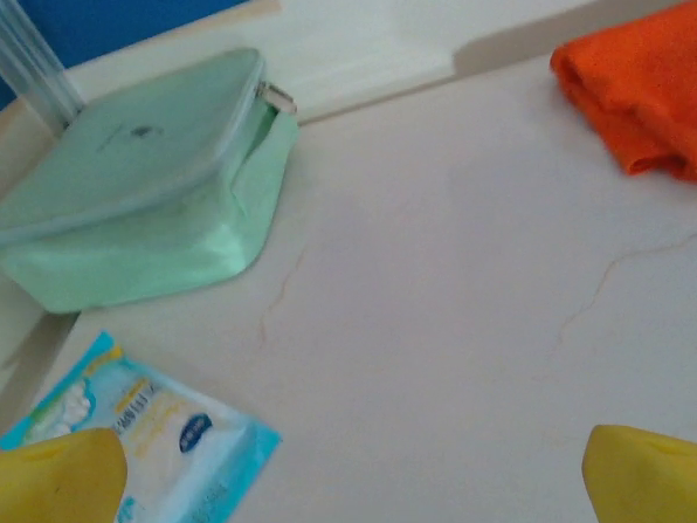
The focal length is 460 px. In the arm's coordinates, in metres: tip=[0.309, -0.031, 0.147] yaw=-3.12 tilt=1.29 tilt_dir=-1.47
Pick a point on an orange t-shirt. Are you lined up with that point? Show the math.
Orange t-shirt: pixel (654, 100)
Going straight down, the gripper lands: below the picture
Offset right in the picture ≈ 0.201 m
Offset up in the picture ≈ 0.280 m
Picture right, in the arm's axes = (cos(yaw), sin(yaw)) = (cos(-3.12), sin(-3.12)) = (-1.000, -0.022)
Picture up, in the arm's axes = (-sin(yaw), cos(yaw)) = (0.022, -1.000)
Move = offset right · picture right + offset up · picture up = 0.201 · (-1.000, -0.022) + 0.280 · (0.022, -1.000) = (-0.195, -0.284) m
Goal = tip + move = (0.309, -0.031) + (-0.195, -0.284) = (0.114, -0.315) m
Length of the move = √((-0.195)² + (-0.284)²) = 0.345 m
Lined up (within 0.02 m)? 0.345 ≥ 0.02, so no
